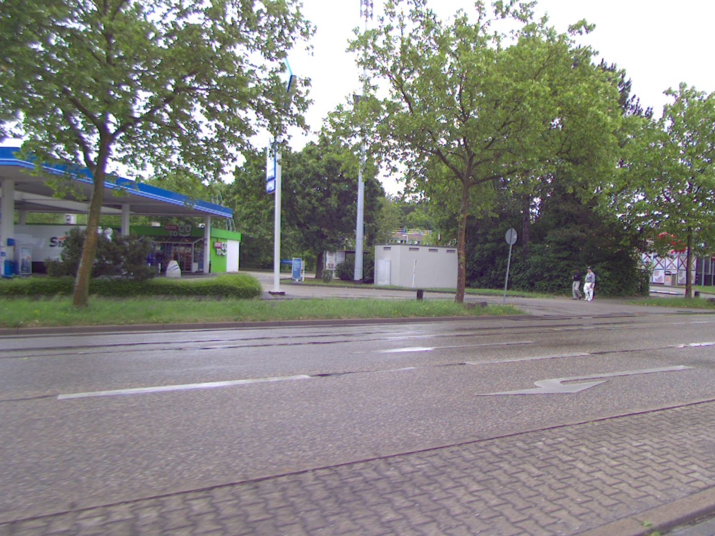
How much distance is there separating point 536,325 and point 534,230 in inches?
1010

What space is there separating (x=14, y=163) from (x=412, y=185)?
1625cm

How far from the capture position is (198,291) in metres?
19.2

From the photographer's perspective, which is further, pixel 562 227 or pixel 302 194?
pixel 302 194

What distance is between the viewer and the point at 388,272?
3189cm

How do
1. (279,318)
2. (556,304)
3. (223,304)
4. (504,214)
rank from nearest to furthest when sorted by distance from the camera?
1. (279,318)
2. (223,304)
3. (556,304)
4. (504,214)

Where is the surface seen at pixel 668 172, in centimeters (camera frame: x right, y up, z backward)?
(1540, 455, -2469)

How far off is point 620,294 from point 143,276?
2594 centimetres

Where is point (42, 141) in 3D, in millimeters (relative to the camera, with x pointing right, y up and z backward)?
(-9647, 3723, -15897)

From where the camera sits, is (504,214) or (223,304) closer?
(223,304)

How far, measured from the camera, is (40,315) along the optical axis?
481 inches

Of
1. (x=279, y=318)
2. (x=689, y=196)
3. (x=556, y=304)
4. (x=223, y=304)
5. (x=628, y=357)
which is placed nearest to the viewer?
(x=628, y=357)

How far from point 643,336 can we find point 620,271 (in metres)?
21.3

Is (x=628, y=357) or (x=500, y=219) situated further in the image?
(x=500, y=219)

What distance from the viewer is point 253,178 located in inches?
1376

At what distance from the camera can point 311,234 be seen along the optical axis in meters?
35.4

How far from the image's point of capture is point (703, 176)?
930 inches

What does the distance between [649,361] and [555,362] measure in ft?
5.97

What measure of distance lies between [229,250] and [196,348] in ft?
122

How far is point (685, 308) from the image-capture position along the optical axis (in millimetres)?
26439

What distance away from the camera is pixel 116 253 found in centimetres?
1782

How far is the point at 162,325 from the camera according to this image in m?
13.0

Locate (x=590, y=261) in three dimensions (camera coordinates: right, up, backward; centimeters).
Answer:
(1429, 39, -3068)
